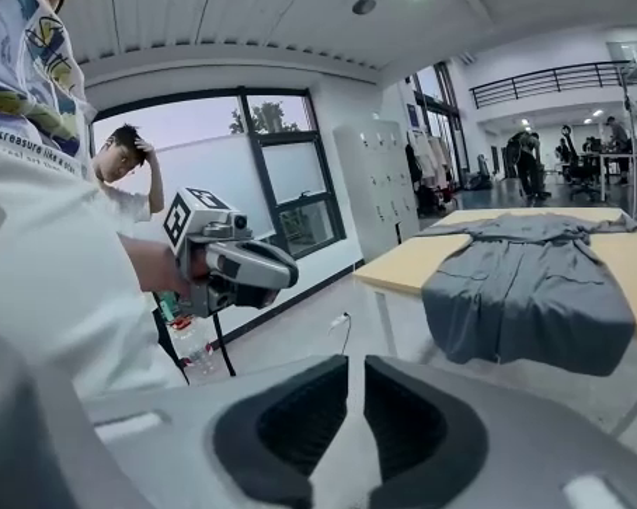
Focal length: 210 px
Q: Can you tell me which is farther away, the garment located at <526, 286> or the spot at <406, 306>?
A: spot at <406, 306>
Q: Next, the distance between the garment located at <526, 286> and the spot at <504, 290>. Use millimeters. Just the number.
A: 59
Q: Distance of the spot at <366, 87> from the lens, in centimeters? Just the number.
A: 278.7
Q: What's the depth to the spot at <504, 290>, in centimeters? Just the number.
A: 35.0
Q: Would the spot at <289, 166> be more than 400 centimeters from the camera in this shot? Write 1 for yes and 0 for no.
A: 0
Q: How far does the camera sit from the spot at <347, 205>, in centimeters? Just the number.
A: 282.0
